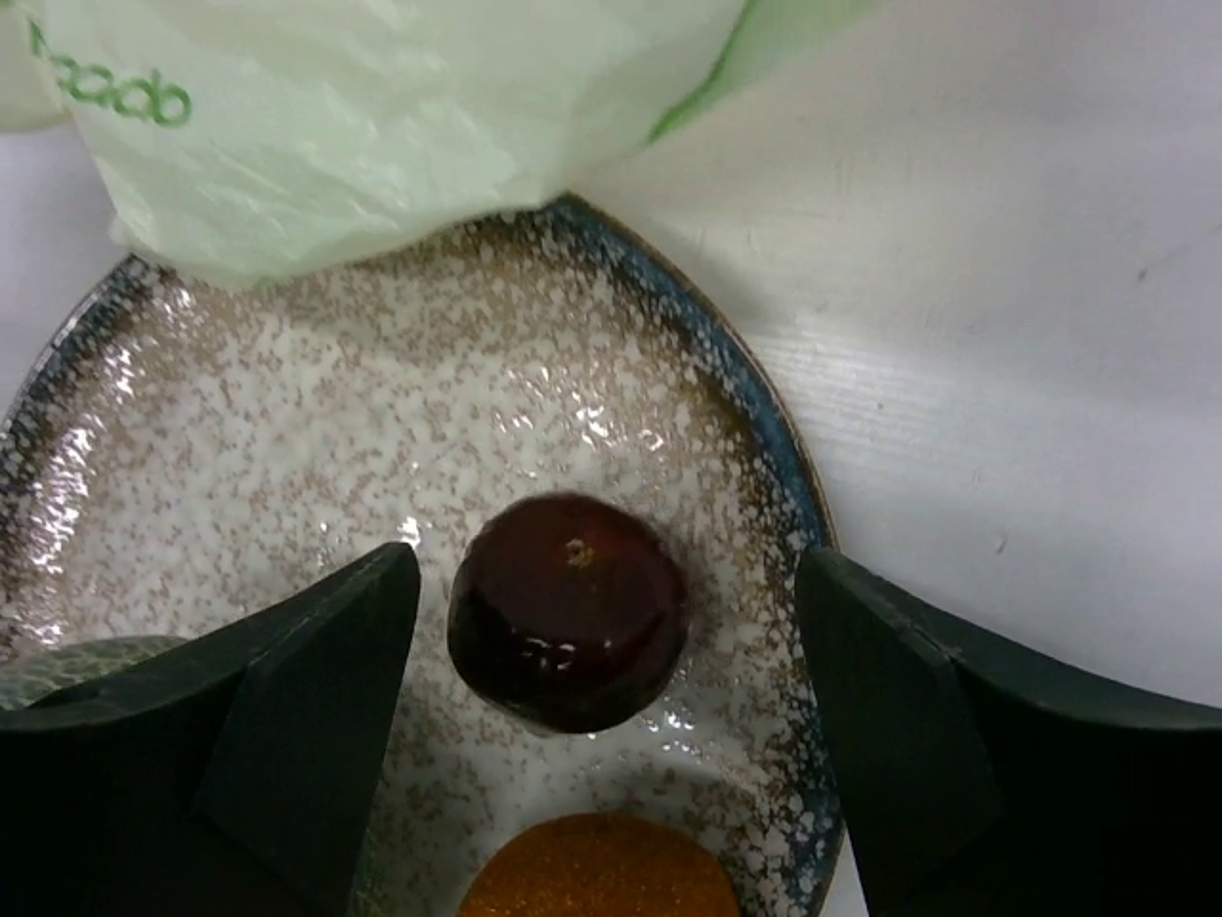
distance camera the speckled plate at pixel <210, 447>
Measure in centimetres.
Roughly 23.1 centimetres.
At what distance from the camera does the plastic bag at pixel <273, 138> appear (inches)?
Its depth is about 5.9 inches.
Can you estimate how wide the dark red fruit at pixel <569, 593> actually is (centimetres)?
About 5.1 centimetres, judging by the image.
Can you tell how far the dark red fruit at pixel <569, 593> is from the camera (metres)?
0.155 metres from the camera.
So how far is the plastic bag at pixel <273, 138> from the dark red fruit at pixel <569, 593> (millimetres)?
Looks like 109 millimetres.
